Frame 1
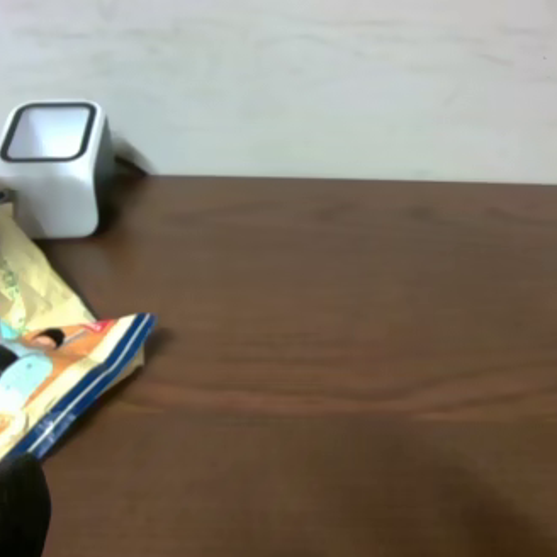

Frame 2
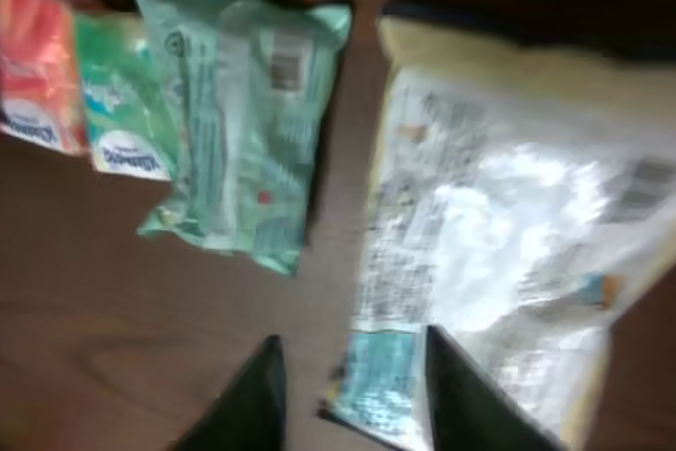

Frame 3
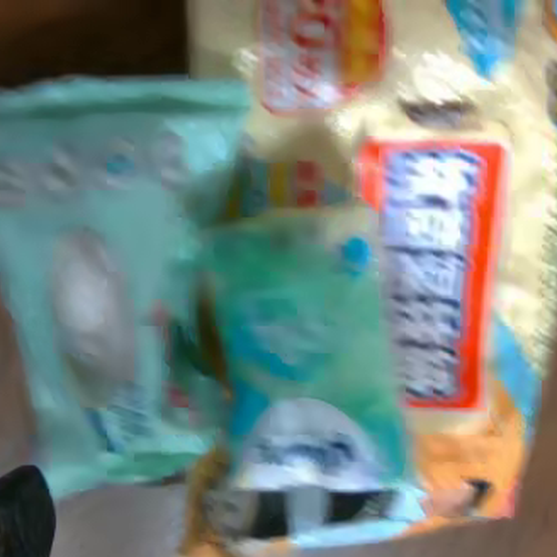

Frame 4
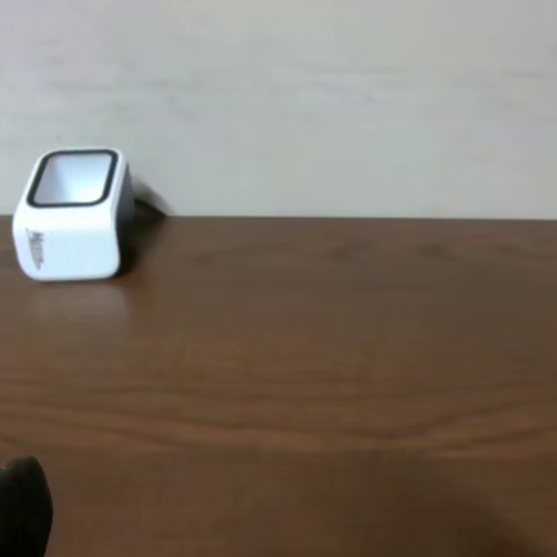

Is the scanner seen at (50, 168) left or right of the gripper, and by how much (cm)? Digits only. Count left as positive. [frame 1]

21.8

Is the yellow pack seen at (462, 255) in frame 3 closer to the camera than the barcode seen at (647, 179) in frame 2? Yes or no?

No

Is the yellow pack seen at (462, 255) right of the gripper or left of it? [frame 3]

right

